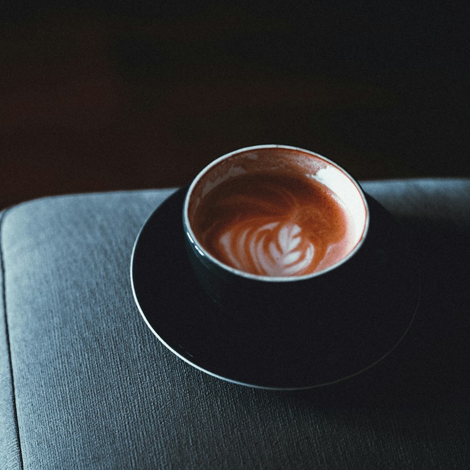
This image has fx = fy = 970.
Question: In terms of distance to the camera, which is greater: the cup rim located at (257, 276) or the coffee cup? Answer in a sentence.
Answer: Of the cup rim located at (257, 276) and the coffee cup, the more remote from the camera is the coffee cup.

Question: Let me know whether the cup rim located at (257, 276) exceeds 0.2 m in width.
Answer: nope

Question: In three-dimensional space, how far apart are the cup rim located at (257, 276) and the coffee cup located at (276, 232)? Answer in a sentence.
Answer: The straight-line distance between the cup rim located at (257, 276) and the coffee cup located at (276, 232) is 0.071 m.

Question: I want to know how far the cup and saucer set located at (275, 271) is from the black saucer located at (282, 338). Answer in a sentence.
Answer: The segment joining the cup and saucer set located at (275, 271) and the black saucer located at (282, 338) has a length of 0.037 m.

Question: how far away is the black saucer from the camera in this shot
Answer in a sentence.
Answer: The black saucer is at a depth of 0.464 m.

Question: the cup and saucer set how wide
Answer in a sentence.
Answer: For the cup and saucer set, the width is 0.145 m.

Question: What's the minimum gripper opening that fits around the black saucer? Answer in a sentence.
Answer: The width of the black saucer is 0.135 m.

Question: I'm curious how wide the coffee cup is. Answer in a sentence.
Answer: To fit around the coffee cup, the fingers should spread 0.093 m.

